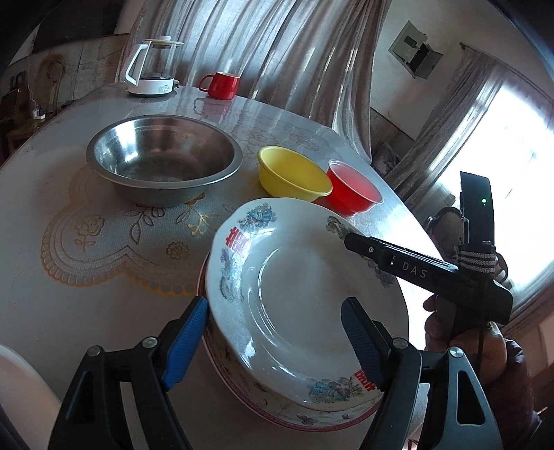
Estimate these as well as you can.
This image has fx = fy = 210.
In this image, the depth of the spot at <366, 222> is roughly 0.360 m.
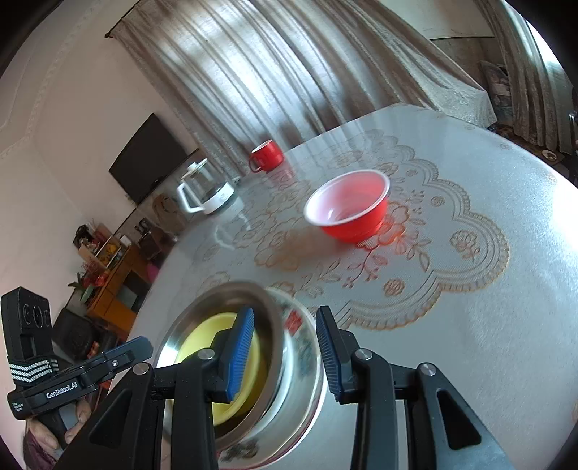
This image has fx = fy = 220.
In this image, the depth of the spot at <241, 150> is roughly 1.786 m.
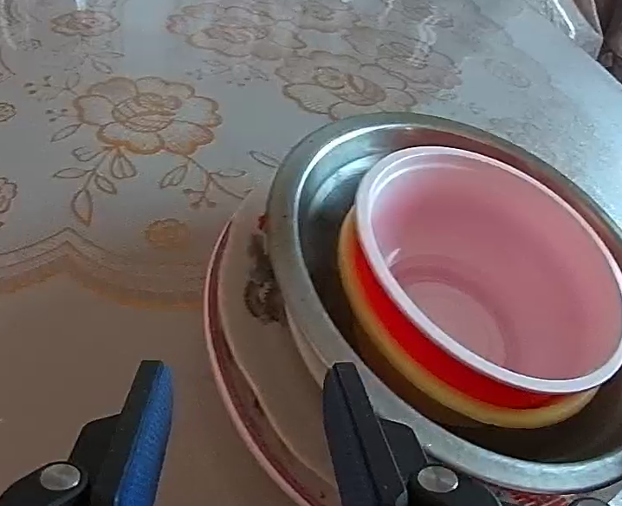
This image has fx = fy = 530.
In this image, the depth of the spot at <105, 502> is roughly 0.072 m.
